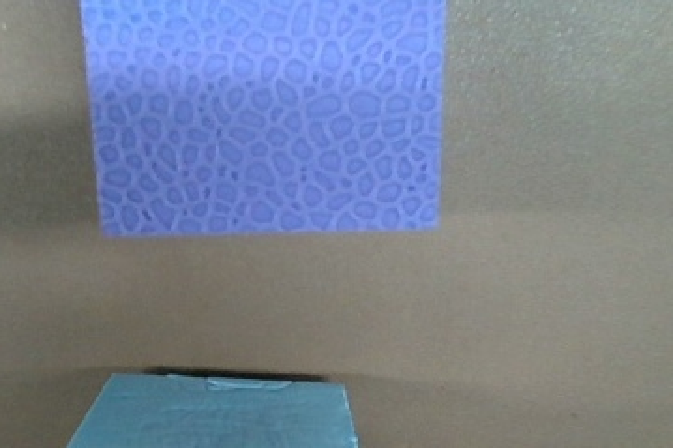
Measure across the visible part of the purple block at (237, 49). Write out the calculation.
Physical size ≈ 5.5 cm
Endpoints: (87, 49), (443, 49)
Size in pixels = 443 − 87 = 356 px
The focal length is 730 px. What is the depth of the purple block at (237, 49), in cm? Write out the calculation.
Depth = focal length × physical size ÷ size in pixels = 730 × 5.5 ÷ 356 = 11.3 cm
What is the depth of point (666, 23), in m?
0.16
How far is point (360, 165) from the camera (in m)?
0.12
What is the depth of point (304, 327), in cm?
18.4
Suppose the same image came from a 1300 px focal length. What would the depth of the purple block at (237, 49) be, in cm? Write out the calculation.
Depth = focal length × physical size ÷ size in pixels = 1300 × 5.5 ÷ 356 = 20.1 cm
